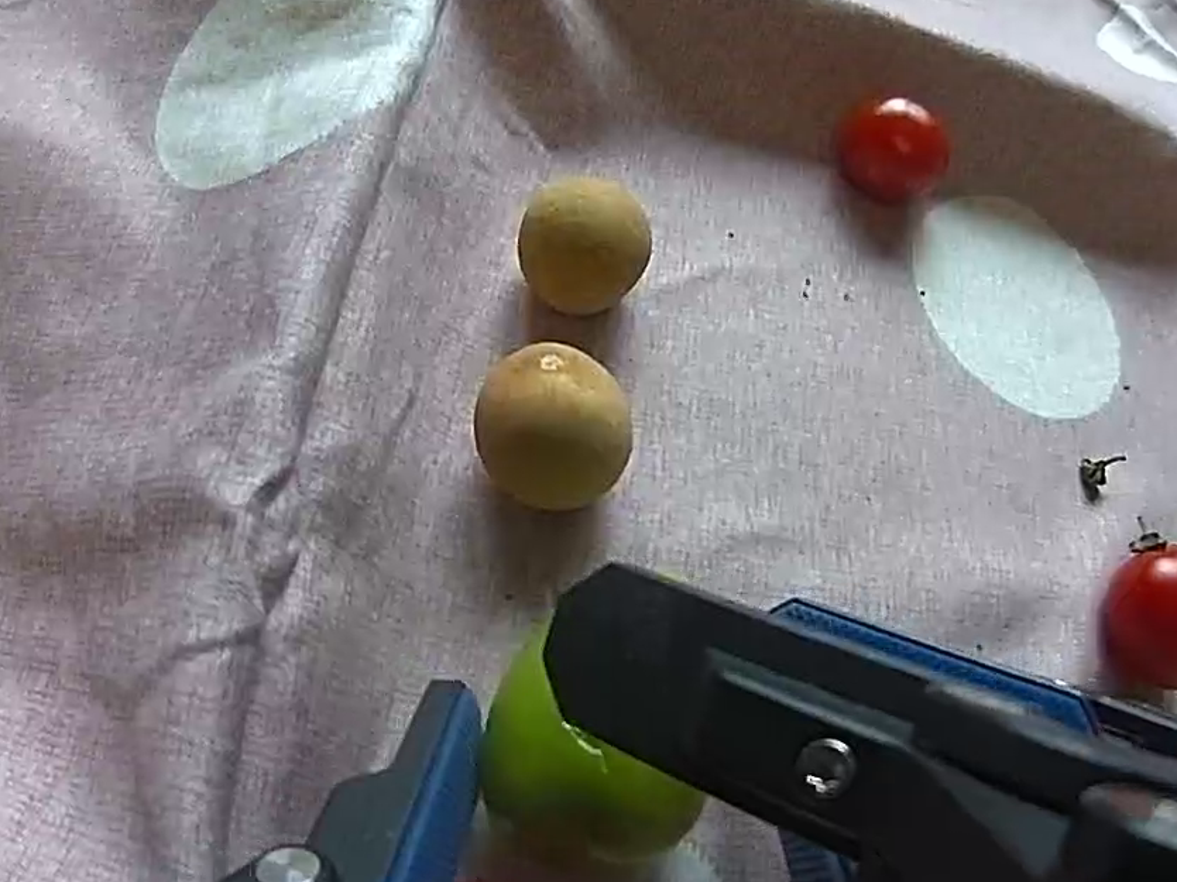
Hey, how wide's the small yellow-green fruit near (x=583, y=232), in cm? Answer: 2.5 cm
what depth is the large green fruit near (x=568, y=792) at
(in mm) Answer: 101 mm
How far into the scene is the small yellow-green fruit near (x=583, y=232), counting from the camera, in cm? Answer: 15.2 cm
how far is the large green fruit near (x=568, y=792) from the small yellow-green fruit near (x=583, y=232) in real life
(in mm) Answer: 98 mm
